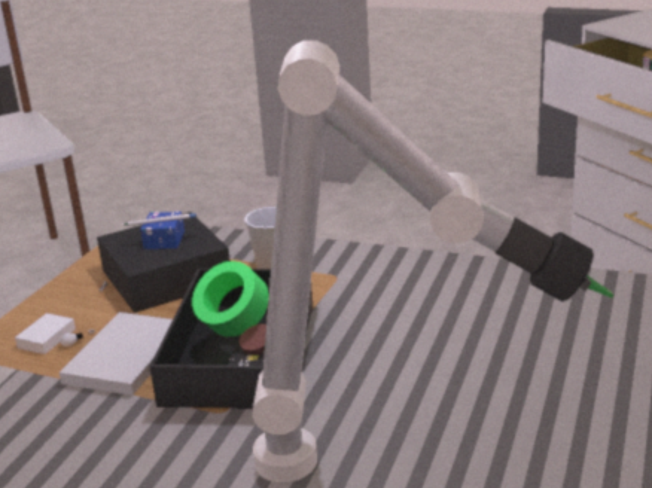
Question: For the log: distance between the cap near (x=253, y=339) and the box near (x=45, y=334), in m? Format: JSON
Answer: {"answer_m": 0.37}

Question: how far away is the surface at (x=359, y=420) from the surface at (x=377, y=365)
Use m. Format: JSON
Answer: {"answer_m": 0.14}

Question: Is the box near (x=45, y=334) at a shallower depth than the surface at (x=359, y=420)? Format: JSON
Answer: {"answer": false}

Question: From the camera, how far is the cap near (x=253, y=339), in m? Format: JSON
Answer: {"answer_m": 1.56}

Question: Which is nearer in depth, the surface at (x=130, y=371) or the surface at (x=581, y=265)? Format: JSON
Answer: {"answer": "surface at (x=581, y=265)"}

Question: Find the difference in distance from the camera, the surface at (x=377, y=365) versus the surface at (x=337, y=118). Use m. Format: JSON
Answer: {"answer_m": 0.45}

